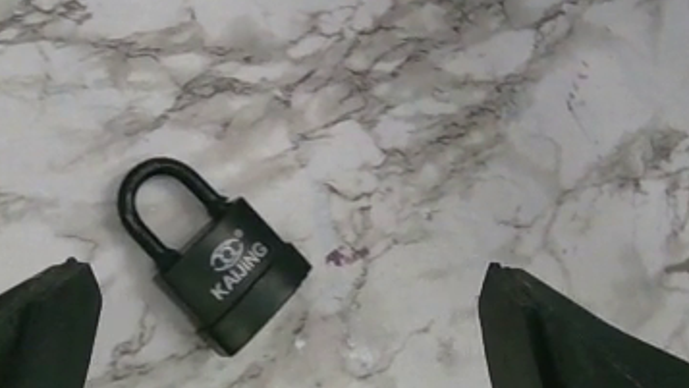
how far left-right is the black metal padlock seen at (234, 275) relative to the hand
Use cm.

3.1 cm to the left

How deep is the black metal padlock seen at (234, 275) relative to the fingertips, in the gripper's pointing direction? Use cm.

10.1 cm

